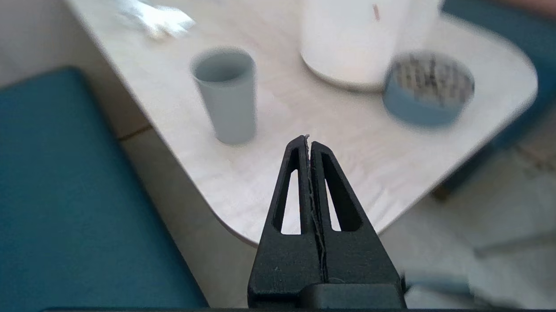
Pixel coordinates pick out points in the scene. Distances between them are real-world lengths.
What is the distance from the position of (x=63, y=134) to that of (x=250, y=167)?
735 millimetres

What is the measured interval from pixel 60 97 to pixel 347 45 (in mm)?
960

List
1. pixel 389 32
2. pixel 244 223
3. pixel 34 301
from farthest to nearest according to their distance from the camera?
pixel 34 301 → pixel 389 32 → pixel 244 223

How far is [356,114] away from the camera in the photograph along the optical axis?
17.91 inches

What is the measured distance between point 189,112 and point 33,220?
1.676 feet

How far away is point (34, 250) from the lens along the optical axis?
2.020 ft

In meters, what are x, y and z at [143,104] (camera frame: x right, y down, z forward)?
(-0.217, -0.083, 0.472)

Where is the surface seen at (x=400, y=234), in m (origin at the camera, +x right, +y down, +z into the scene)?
(0.493, 0.316, 1.154)

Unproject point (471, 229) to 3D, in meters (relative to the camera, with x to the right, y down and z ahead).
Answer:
(0.789, 0.298, 1.162)

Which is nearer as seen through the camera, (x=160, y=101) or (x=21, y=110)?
(x=160, y=101)

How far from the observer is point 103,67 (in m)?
1.229

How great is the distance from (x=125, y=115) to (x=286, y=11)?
1.075 meters

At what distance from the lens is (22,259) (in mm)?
607

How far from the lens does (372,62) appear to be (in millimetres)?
441

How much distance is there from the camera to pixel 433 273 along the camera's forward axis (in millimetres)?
1057

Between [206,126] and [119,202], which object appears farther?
[119,202]

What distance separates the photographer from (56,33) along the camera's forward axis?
1.061 m

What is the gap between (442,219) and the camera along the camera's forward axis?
1196 mm

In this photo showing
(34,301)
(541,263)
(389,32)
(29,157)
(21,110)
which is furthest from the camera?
(541,263)

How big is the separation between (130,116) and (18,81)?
43.8 cm

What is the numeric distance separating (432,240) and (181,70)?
3.635 feet

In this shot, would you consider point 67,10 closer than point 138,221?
No

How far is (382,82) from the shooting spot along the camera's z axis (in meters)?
0.471
